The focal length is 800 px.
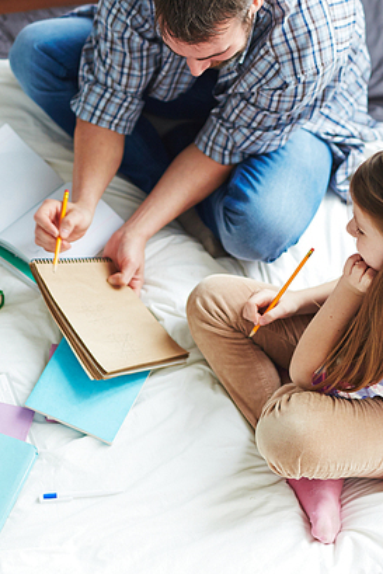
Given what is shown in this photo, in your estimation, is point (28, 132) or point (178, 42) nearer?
point (178, 42)

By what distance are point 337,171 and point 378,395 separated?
55 cm

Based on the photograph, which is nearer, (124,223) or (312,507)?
(312,507)

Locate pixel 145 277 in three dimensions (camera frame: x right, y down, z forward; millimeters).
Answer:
(-81, -16, 1403)

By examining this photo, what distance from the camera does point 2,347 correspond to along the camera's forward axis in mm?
1283

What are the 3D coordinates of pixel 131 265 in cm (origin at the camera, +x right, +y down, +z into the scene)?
(-10, -3, 135)

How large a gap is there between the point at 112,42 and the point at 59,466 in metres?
0.69

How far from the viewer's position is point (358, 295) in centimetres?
107

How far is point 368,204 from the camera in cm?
96

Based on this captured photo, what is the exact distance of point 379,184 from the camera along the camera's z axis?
3.10ft

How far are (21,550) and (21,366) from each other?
0.31 m

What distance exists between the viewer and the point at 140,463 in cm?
118

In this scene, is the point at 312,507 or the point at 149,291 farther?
the point at 149,291

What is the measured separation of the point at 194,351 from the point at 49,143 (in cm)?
54

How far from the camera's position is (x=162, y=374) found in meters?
1.29

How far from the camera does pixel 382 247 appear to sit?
979mm

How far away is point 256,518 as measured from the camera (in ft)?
3.72

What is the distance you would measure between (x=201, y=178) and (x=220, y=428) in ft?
1.49

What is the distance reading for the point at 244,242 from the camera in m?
1.38

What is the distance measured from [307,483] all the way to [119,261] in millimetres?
489

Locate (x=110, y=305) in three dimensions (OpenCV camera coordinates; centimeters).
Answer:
(-13, 3, 130)
